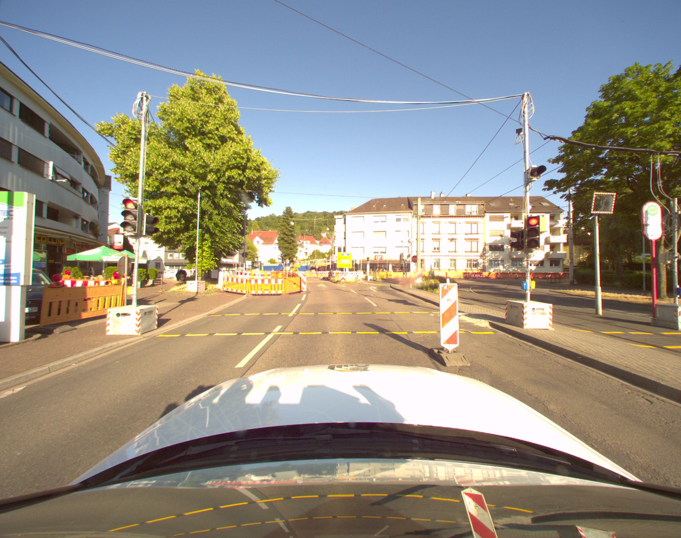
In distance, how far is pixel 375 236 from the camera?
49.1 metres

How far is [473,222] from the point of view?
4693cm

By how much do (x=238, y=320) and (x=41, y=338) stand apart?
3993mm

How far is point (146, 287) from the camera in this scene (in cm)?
1926

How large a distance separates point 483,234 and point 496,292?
33.2 meters

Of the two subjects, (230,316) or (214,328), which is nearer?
(214,328)

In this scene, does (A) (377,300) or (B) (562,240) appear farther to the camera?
(B) (562,240)

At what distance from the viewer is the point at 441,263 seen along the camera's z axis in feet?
155

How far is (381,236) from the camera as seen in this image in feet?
160

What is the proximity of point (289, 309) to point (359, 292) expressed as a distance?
7.95m

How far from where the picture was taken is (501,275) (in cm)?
4039

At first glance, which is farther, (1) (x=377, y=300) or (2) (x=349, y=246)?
(2) (x=349, y=246)

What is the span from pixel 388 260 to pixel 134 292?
4289 centimetres

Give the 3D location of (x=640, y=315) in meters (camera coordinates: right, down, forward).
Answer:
(10.94, 1.75, 9.44)

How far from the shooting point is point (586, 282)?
24450mm

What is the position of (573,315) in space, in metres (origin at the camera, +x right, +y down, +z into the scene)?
(8.18, 1.70, 9.12)

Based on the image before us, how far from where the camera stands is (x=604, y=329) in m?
6.90

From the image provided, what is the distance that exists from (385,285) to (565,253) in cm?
4150

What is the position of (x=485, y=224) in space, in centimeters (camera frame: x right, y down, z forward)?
(2569, -770, 4682)

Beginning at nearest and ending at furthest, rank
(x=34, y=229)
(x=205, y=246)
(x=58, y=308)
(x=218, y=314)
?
(x=34, y=229)
(x=58, y=308)
(x=218, y=314)
(x=205, y=246)

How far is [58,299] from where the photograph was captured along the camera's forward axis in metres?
6.51

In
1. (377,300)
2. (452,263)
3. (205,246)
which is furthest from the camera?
(452,263)

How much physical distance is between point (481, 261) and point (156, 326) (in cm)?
5008
